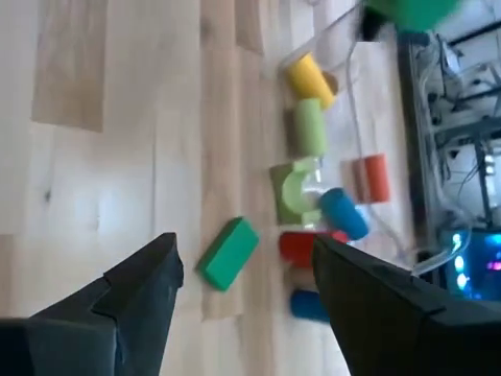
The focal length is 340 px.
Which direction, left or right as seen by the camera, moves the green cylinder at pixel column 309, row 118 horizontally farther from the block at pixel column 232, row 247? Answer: right
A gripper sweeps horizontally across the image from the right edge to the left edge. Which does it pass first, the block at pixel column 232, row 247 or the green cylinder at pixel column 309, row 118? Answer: the green cylinder
